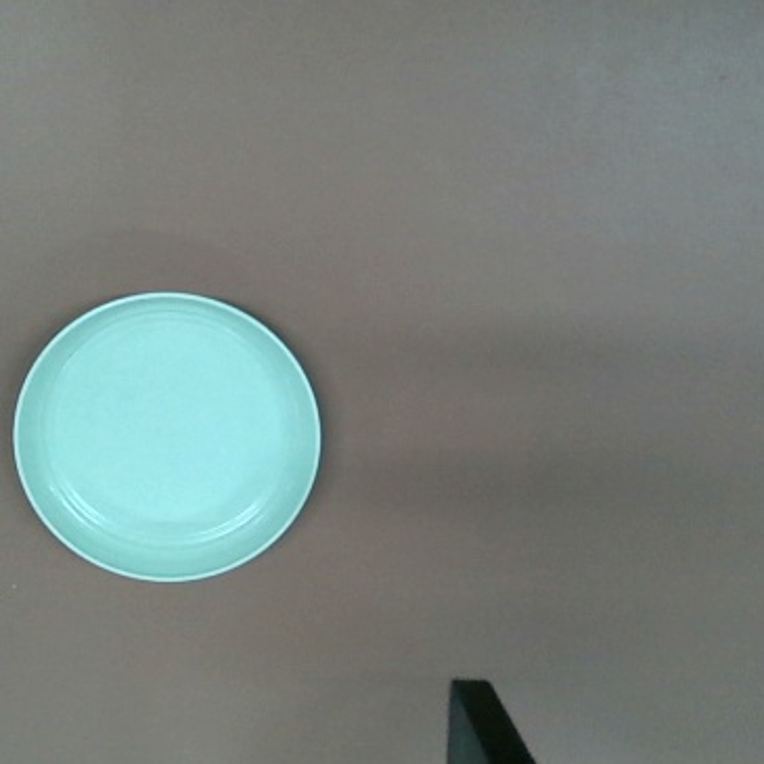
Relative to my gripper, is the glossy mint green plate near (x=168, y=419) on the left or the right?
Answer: From what I can see, left.
